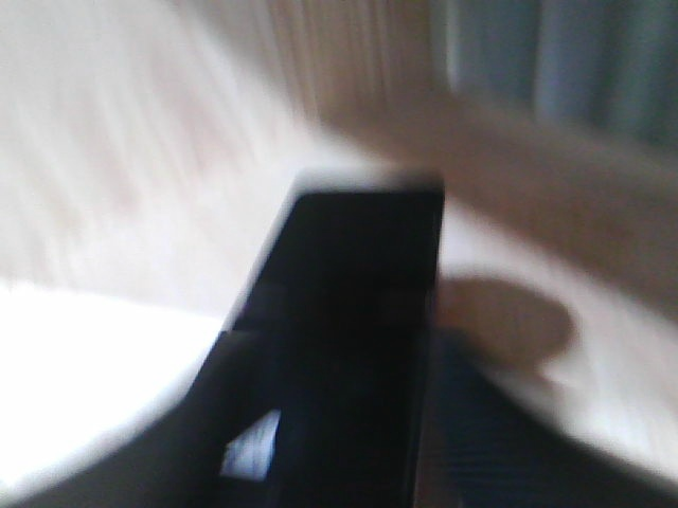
Of the two, the surface at 132,328 and the surface at 506,156, the one nearest the camera is the surface at 132,328.
In the depth comparison of the surface at 191,111 and the surface at 243,305, the closer one is the surface at 243,305.
The surface at 23,62 is at a depth of 22.1 cm.
The z-distance from the camera to the surface at 142,300 is 24.6 cm.
The surface at 17,143 has a depth from the camera of 23.5 cm.
The distance of the surface at 142,300 from the surface at 243,305 is about 6.0 cm.
